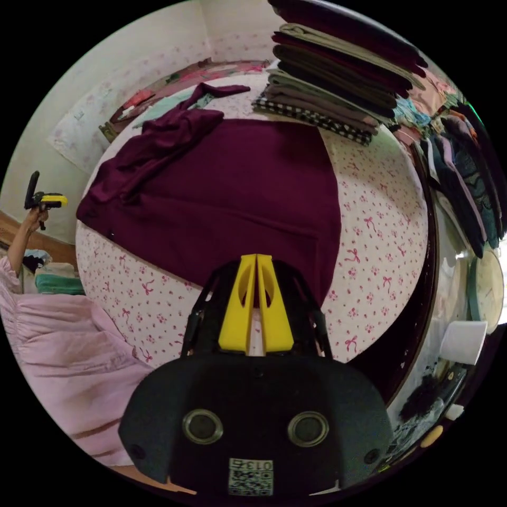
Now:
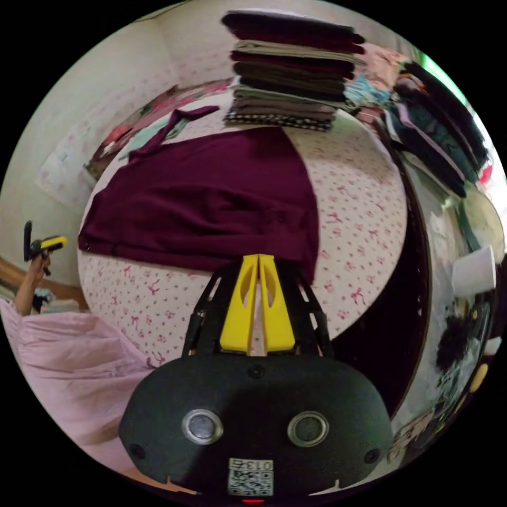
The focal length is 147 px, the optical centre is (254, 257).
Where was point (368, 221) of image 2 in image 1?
[385, 266]
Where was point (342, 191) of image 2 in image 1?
[368, 224]
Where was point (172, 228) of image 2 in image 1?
[173, 228]
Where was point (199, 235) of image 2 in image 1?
[201, 244]
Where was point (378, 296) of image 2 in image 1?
[370, 346]
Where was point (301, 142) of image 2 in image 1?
[335, 151]
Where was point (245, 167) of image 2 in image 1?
[268, 168]
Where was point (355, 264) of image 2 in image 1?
[359, 312]
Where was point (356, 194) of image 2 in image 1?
[382, 230]
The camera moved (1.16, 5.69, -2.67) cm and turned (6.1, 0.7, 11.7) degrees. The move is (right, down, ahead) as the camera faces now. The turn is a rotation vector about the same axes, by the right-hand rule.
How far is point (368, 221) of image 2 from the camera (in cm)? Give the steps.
Same point in image 1: (385, 266)
Lens distortion: too large to triangulate
Estimated depth ≈ 23.0 cm
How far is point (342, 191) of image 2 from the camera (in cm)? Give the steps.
Same point in image 1: (368, 224)
Lens distortion: too large to triangulate
Estimated depth ≈ 25.3 cm
